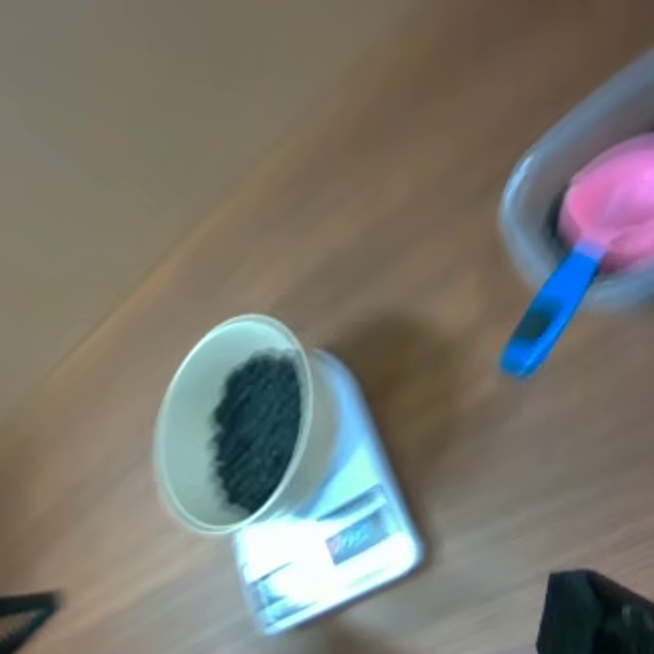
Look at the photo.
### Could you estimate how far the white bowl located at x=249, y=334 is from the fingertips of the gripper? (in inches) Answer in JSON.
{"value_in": 17.7}

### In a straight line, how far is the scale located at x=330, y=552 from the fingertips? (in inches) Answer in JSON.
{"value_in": 16.9}

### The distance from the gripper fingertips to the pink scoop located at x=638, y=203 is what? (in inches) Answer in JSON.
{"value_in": 15.1}

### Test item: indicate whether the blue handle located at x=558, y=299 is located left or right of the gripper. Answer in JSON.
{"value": "right"}

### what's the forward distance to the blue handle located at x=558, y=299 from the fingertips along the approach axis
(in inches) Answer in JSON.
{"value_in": 10.7}

